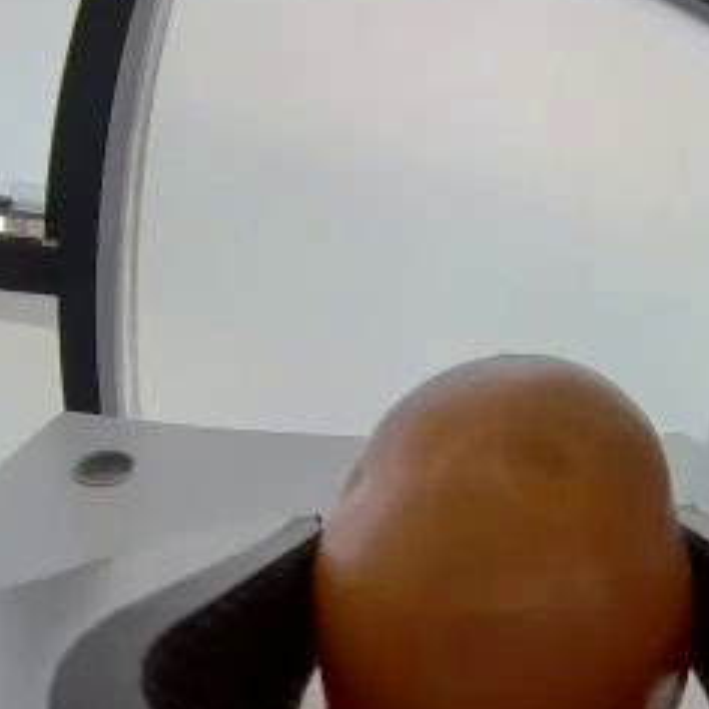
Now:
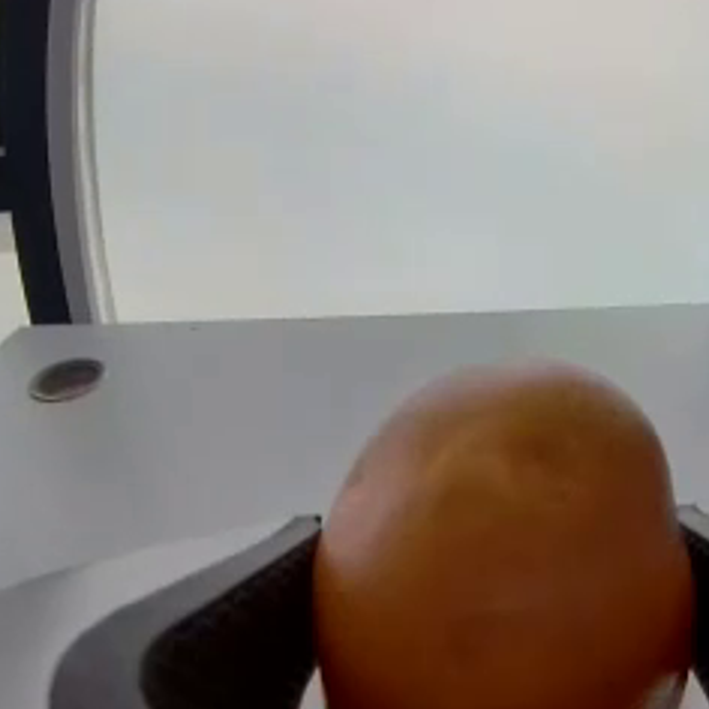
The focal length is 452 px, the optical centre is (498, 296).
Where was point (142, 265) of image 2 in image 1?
[173, 361]
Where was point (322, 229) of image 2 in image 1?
[333, 342]
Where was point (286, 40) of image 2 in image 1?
[313, 175]
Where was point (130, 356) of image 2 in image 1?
[159, 453]
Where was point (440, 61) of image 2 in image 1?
[447, 200]
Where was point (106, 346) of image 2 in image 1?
[137, 442]
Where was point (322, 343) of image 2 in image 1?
[319, 459]
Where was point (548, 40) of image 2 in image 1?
[546, 181]
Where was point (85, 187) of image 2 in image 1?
[126, 285]
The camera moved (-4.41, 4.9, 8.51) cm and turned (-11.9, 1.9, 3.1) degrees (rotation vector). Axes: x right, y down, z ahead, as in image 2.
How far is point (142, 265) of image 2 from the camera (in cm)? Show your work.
In image 1: (173, 361)
Lens distortion: too large to triangulate
Estimated depth: about 64.3 cm
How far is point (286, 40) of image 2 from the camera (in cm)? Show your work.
In image 1: (313, 175)
Lens distortion: too large to triangulate
Estimated depth: about 62.7 cm
